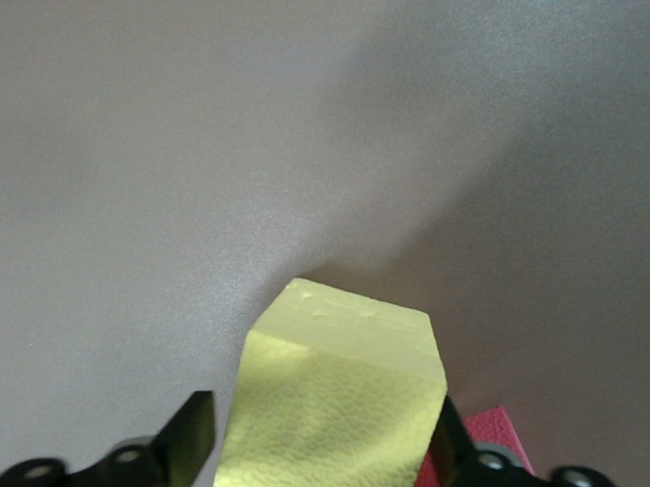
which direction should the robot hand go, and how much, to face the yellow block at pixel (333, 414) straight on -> Translate 0.6 cm to the right and 2.2 cm up.
